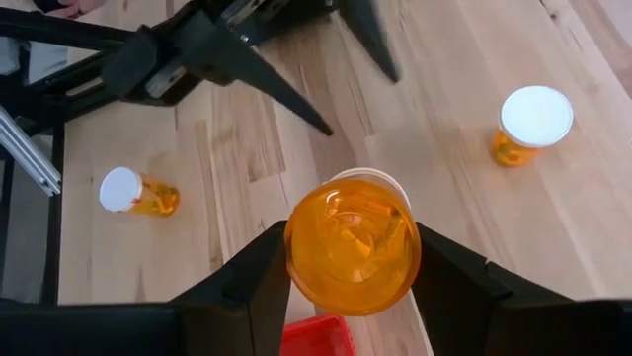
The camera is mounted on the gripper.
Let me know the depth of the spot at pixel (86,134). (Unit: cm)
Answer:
About 44.6 cm.
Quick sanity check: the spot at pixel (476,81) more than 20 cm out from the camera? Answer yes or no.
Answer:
Yes.
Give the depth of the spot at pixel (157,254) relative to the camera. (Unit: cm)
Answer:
36.2 cm or so.
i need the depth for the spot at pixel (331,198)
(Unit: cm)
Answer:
9.4 cm, roughly.
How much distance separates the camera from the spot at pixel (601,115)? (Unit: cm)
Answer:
27.1 cm, roughly.
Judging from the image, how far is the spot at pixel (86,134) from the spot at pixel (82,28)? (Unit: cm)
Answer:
Close to 15.9 cm.
